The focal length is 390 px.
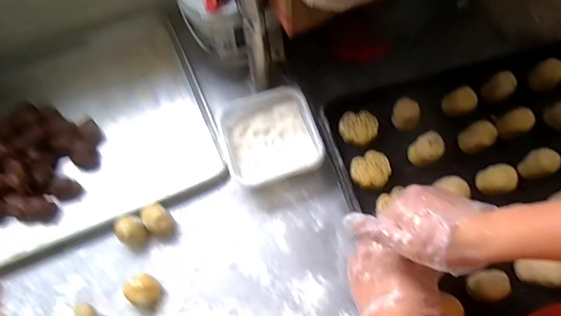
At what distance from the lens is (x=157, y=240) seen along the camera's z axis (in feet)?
2.128

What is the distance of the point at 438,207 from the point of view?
40.7 cm

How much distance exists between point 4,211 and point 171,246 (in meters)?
0.285

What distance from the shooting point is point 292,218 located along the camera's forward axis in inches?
26.18

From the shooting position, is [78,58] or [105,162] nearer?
[105,162]

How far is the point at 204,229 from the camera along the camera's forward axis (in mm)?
664

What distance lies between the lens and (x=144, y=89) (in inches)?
30.74

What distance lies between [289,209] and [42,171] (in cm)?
43.6

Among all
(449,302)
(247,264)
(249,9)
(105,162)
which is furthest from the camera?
(105,162)

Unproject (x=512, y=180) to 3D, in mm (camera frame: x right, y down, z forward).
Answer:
(337, 33, 570)

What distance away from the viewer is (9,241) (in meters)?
0.661

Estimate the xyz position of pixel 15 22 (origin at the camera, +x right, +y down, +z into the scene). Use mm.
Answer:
(-509, -261, 753)

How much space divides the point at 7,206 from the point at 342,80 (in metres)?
0.638

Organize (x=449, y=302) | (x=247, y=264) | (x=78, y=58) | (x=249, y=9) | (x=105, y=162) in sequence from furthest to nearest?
1. (x=78, y=58)
2. (x=105, y=162)
3. (x=247, y=264)
4. (x=249, y=9)
5. (x=449, y=302)

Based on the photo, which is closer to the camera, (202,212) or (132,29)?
(202,212)

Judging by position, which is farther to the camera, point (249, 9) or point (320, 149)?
point (320, 149)

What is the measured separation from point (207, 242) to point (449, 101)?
470 mm

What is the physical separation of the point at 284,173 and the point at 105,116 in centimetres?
37.4

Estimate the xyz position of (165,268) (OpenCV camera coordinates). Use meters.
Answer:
(-0.187, 0.180, 0.637)

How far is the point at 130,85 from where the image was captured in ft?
2.596

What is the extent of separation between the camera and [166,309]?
0.614m

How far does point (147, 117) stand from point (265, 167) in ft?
0.869

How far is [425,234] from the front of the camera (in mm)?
390
